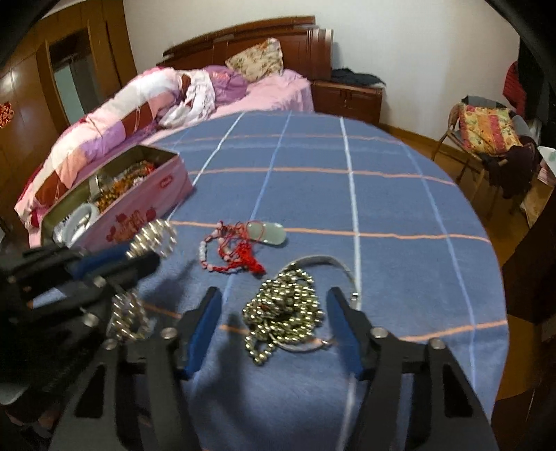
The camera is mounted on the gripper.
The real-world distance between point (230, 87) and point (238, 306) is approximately 122.2 cm.
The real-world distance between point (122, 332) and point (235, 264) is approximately 10.4 cm.
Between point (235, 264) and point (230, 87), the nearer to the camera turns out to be point (235, 264).
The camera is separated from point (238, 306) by 13.9 cm.
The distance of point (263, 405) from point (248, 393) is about 1.1 cm.
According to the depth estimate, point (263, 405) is 9.3 cm from the camera.
